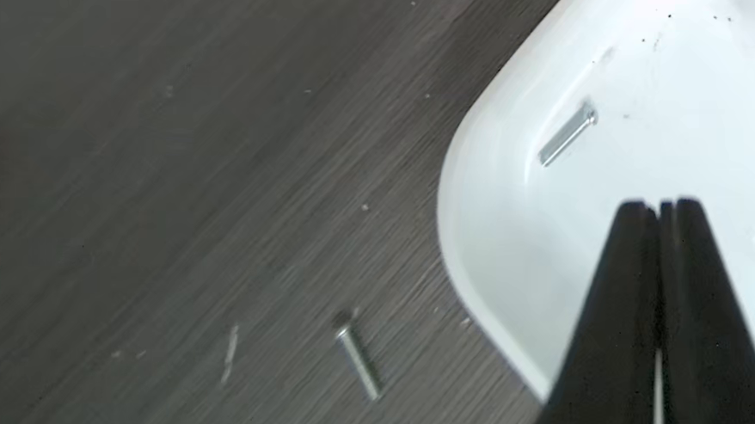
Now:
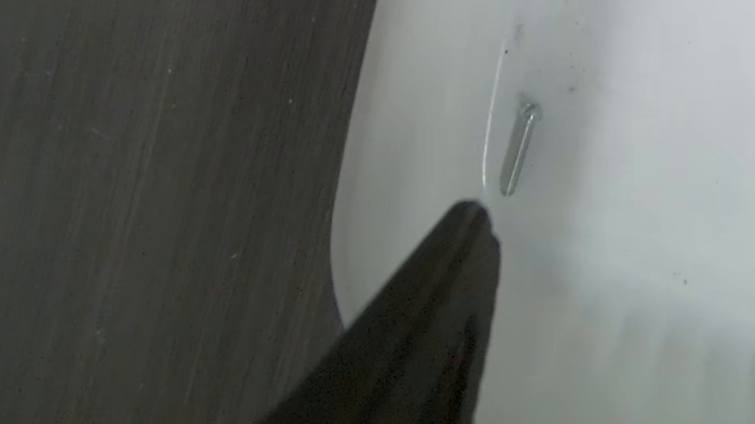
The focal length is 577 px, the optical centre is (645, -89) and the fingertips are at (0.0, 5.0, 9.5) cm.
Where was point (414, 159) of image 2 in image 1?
[511, 105]
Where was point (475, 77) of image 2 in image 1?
[565, 67]
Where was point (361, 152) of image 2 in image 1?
[500, 84]
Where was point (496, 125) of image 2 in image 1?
[560, 110]
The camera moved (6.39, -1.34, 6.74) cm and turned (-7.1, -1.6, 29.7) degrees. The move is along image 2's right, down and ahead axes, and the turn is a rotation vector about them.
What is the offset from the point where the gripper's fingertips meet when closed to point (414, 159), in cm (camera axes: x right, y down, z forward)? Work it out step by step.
Match in image 1: (511, 105)
Lens distortion: small
Corrected for the turn = (511, 105) rotated by (7.1, 1.6, -29.7) degrees = (623, 65)
Disparity in x = 623 − 414 = 209 px
Pixels from centre = 623 − 645 = -22 px
Depth = (focal length × move right − pixels from centre × move ahead) ÷ disparity = (577 × 6.39 − (-22) × 6.74) ÷ 209 = (3687.03 − (-148.28)) ÷ 209 = 3835.31 ÷ 209 = 18.4 cm
Right of the camera ≈ -7.4 cm
Down from the camera ≈ 7.4 cm
Offset = (right, down, depth) − fingertips = (-7.4, 7.4, 18.4) − (0.0, 5.0, 9.5) = (-7.4, 2.4, 8.9) cm
Between the fingers? no
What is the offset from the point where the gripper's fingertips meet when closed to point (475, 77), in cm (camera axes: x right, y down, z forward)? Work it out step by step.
Match in image 1: (565, 67)
Lens distortion: small
Corrected for the turn = (565, 67) rotated by (7.1, 1.6, -29.7) degrees = (650, 10)
Disparity in x = 650 − 475 = 175 px
Pixels from centre = 650 − 645 = 5 px
Depth = (focal length × move right − pixels from centre × move ahead) ÷ disparity = (577 × 6.39 − 5 × 6.74) ÷ 175 = (3687.03 − 33.7) ÷ 175 = 3653.33 ÷ 175 = 20.9 cm
Right of the camera ≈ -6.2 cm
Down from the camera ≈ 5.7 cm
Offset = (right, down, depth) − fingertips = (-6.2, 5.7, 20.9) − (0.0, 5.0, 9.5) = (-6.2, 0.7, 11.4) cm
Between the fingers? no
